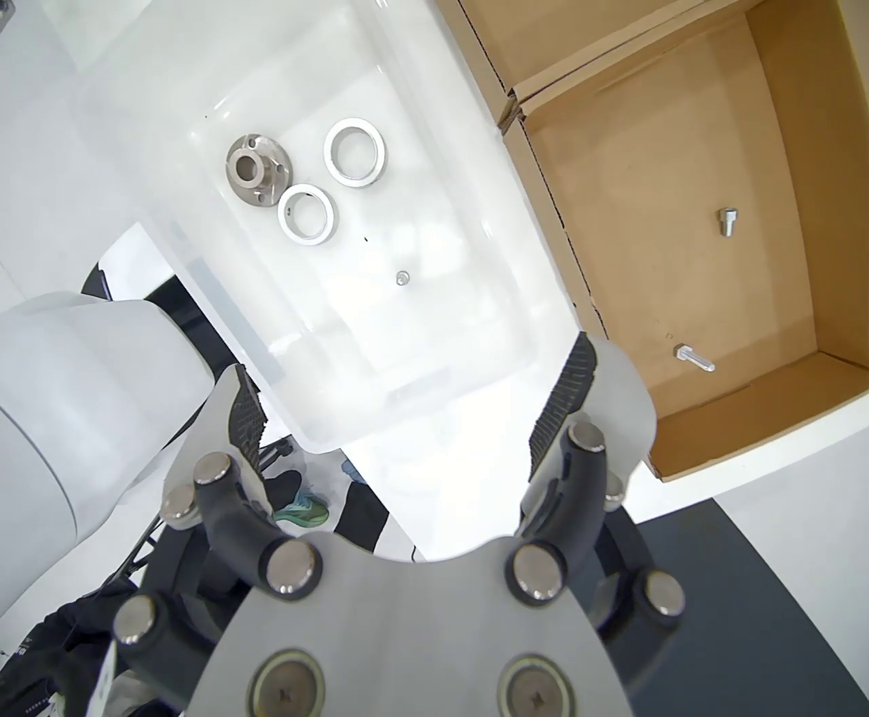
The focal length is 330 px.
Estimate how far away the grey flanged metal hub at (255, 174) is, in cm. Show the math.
True size ≈ 5.6 cm
Opposite edges: (239, 197), (277, 143)
Apparent size = √((277 - 239)² + (197 - 143)²) = 66 px
Distance from the camera = focal length · true size / apparent size = 330 · 5.6 / 66 = 28.0 cm
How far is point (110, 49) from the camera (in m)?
0.25
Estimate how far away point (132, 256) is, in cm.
67.4
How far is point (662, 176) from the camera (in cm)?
24.6
